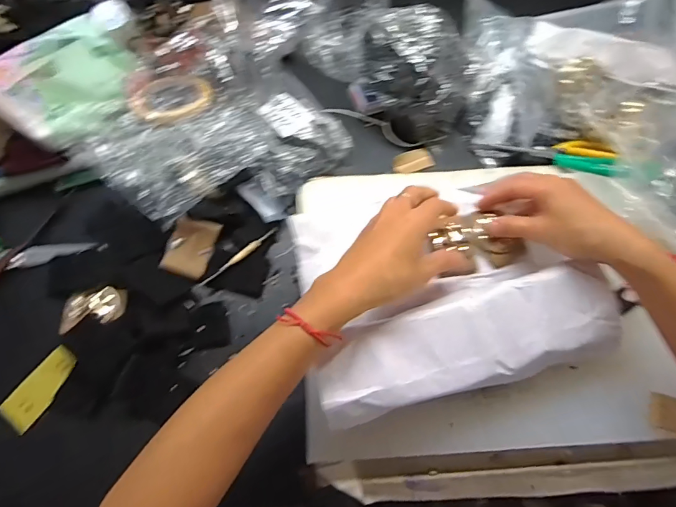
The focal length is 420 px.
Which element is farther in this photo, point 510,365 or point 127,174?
point 127,174

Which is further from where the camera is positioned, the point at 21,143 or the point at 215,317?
the point at 21,143

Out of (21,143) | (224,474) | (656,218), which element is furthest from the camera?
(21,143)

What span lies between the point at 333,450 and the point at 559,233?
25.6 centimetres

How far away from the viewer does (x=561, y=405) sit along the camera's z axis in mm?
369

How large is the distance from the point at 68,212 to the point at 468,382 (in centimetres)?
46.5

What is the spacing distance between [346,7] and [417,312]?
42.2 cm

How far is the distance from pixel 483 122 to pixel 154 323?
1.420ft

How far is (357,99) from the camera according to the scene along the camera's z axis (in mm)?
520

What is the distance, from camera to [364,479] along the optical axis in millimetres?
363

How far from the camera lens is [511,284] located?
34.7 cm

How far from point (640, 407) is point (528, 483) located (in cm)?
11.5

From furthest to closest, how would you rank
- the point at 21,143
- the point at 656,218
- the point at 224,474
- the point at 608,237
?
the point at 21,143, the point at 656,218, the point at 608,237, the point at 224,474

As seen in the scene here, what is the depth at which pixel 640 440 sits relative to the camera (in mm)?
355

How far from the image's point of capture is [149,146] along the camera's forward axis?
0.449 metres

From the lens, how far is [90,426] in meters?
0.405

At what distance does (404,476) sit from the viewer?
0.362m

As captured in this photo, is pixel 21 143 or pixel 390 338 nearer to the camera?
pixel 390 338

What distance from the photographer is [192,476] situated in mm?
260

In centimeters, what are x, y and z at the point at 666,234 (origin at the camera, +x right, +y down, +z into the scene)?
(32.8, -2.0, 40.3)

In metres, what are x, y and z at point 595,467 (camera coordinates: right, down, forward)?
(0.218, 0.178, 0.360)

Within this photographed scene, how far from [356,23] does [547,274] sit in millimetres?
403

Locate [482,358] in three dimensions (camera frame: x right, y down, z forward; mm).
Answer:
(113, 80, 327)
